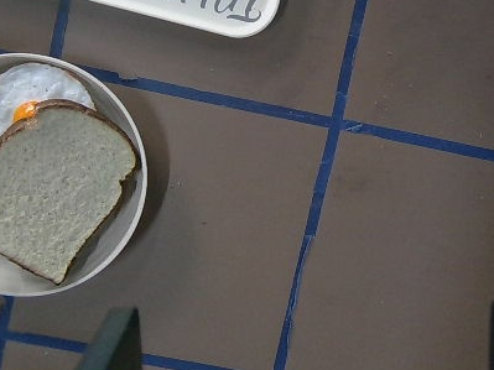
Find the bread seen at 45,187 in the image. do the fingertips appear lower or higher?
lower
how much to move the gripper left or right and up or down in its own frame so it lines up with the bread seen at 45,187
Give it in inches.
left 7.5 in, down 1.5 in
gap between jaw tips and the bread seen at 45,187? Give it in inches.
14.0 in
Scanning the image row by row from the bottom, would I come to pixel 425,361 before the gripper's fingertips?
yes
